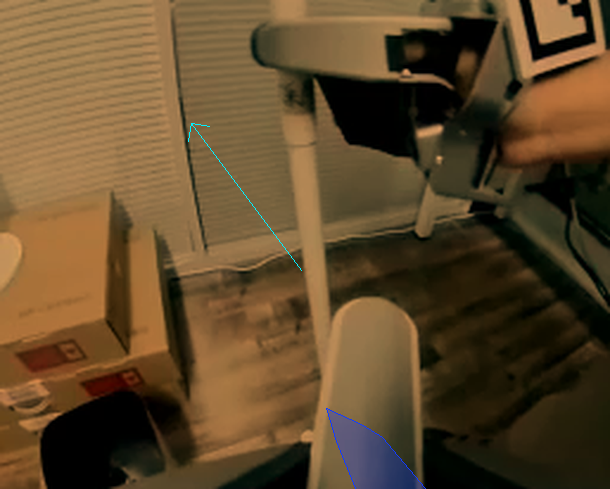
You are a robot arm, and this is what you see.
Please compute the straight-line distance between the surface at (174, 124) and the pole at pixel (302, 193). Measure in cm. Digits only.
77

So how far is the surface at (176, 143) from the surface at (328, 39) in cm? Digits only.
85

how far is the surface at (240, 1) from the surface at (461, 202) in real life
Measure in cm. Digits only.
117

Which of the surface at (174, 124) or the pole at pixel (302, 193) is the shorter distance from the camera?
pole at pixel (302, 193)

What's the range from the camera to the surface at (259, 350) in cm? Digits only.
99

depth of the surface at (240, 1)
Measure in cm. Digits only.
77

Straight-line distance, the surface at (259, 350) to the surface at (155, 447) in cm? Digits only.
37

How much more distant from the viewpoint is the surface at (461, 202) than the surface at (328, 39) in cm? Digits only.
131

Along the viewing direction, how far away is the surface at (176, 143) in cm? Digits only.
93

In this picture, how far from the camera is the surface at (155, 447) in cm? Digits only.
73

